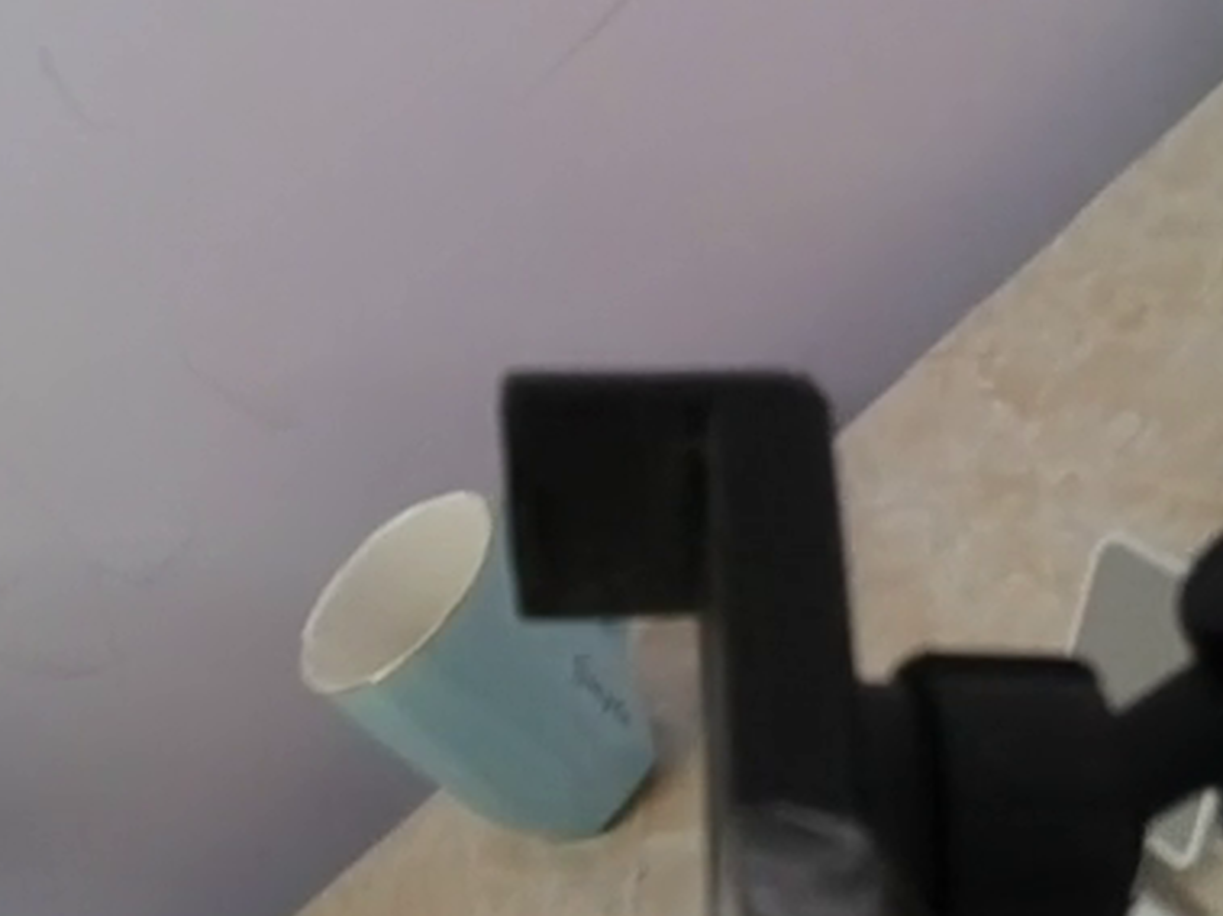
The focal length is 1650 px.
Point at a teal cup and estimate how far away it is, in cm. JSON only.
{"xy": [485, 672], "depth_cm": 50.8}
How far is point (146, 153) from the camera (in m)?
0.576
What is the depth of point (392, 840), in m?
0.634
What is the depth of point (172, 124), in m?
0.576
